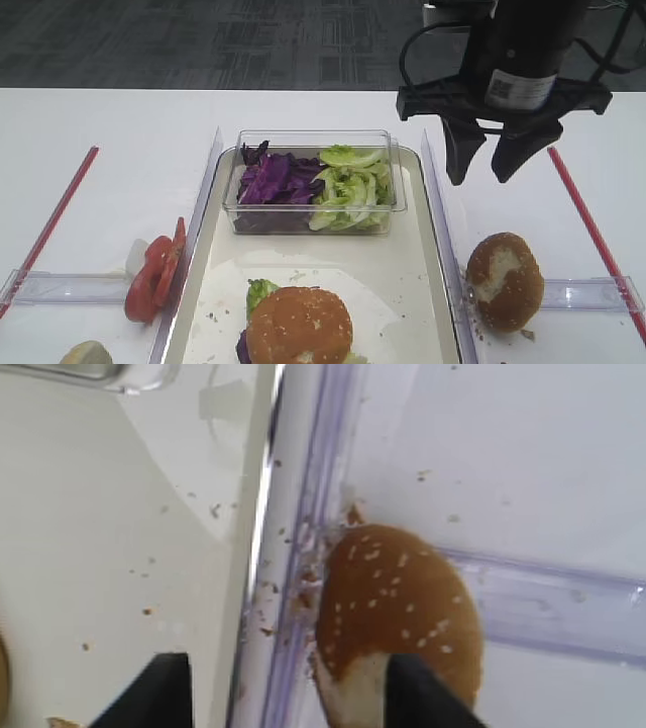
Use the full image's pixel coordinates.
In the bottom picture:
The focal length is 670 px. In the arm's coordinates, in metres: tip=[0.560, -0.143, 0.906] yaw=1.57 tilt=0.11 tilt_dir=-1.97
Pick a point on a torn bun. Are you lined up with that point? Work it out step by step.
Torn bun: at (397, 638)
Spot straight below the gripper: (326, 491)
Offset right in the image ≈ 0.024 m
Offset up in the image ≈ -0.023 m
Image right, in the arm's axes = (cos(yaw), sin(yaw)) = (cos(1.57), sin(1.57)) = (0.001, 1.000)
Image up, in the arm's axes = (-sin(yaw), cos(yaw)) = (-1.000, 0.001)
Move = offset right × image right + offset up × image up = 0.024 × (0.001, 1.000) + (-0.023) × (-1.000, 0.001) = (0.023, 0.024) m
New position = tip + move = (0.560, -0.143) + (0.023, 0.024) = (0.583, -0.119) m
Distance to move = √(0.023² + 0.024²) = 0.033 m
Lined up (within 0.02 m)? 0.033 ≥ 0.02, so no
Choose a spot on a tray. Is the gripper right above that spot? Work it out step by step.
Tray: at (119, 530)
Spot straight below the gripper: (326, 491)
Offset right in the image ≈ -0.077 m
Offset up in the image ≈ -0.018 m
Image right, in the arm's axes = (cos(yaw), sin(yaw)) = (cos(1.57), sin(1.57)) = (0.001, 1.000)
Image up, in the arm's axes = (-sin(yaw), cos(yaw)) = (-1.000, 0.001)
Move = offset right × image right + offset up × image up = -0.077 × (0.001, 1.000) + (-0.018) × (-1.000, 0.001) = (0.018, -0.077) m
New position = tip + move = (0.560, -0.143) + (0.018, -0.077) = (0.578, -0.220) m
Distance to move = √(0.018² + (-0.077)²) = 0.079 m
Lined up (within 0.02 m)? 0.079 ≥ 0.02, so no
